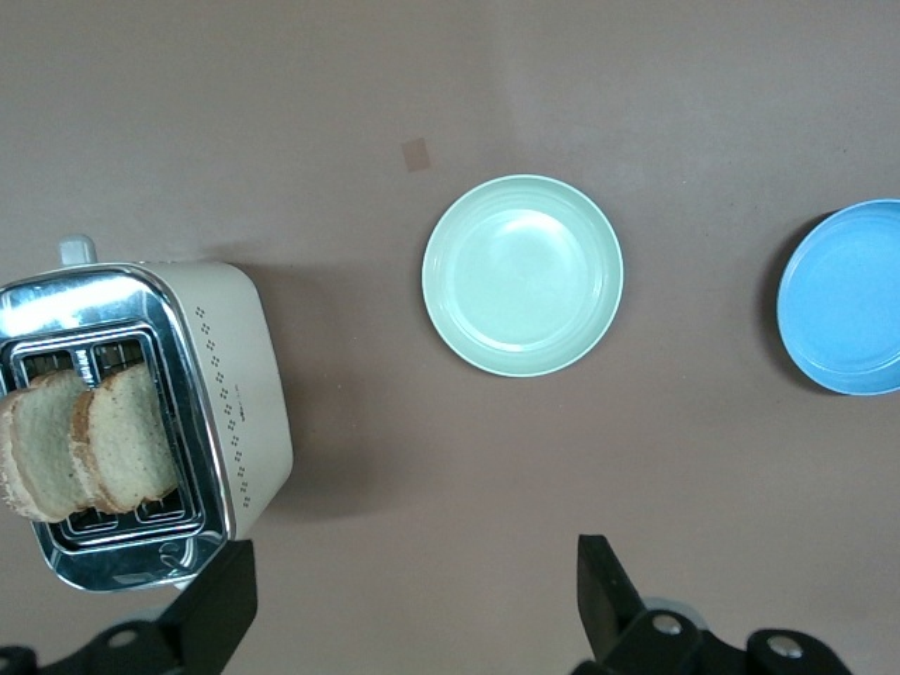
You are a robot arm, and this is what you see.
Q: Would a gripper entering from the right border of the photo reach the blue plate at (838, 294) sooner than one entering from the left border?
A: yes
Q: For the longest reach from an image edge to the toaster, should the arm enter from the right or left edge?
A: right
